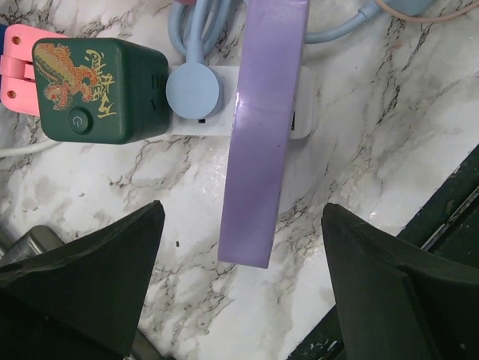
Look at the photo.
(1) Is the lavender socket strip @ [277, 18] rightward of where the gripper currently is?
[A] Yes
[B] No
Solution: A
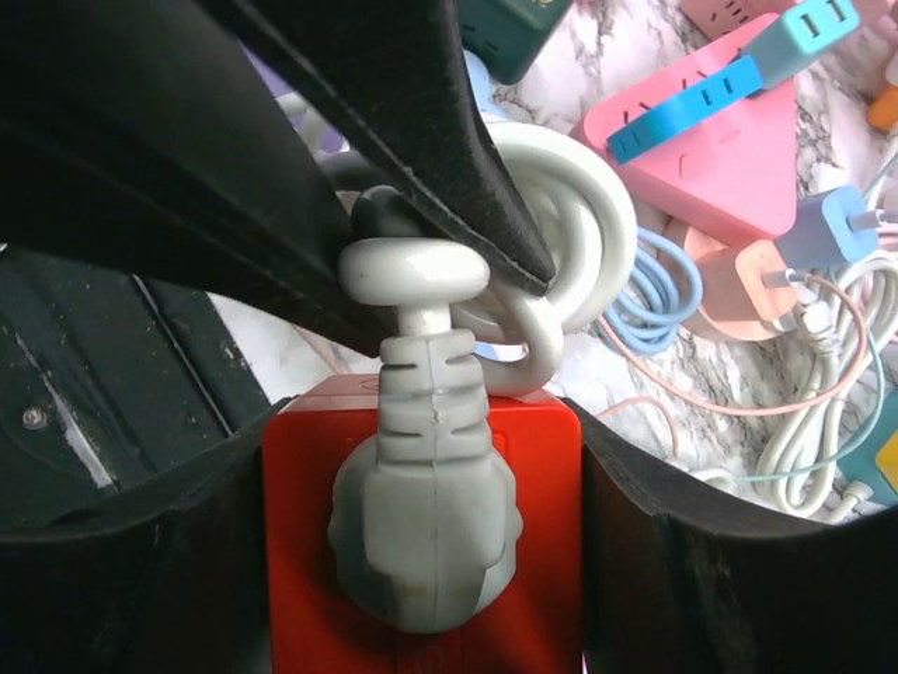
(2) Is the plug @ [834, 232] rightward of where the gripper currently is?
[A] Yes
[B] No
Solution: A
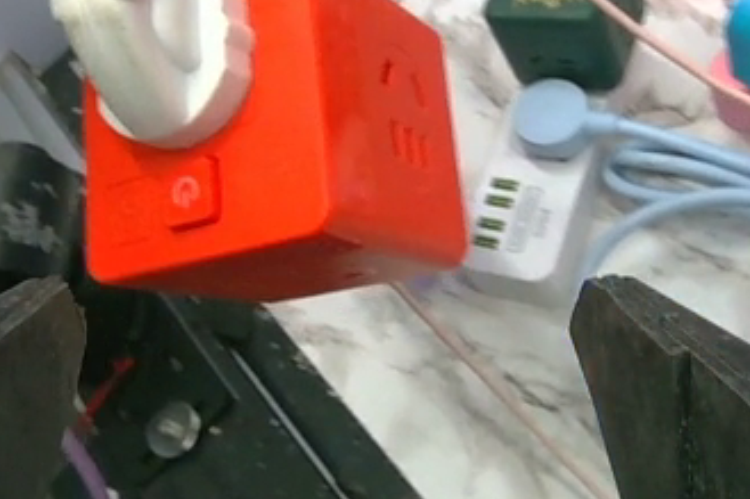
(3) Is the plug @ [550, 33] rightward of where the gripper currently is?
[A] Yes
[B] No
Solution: A
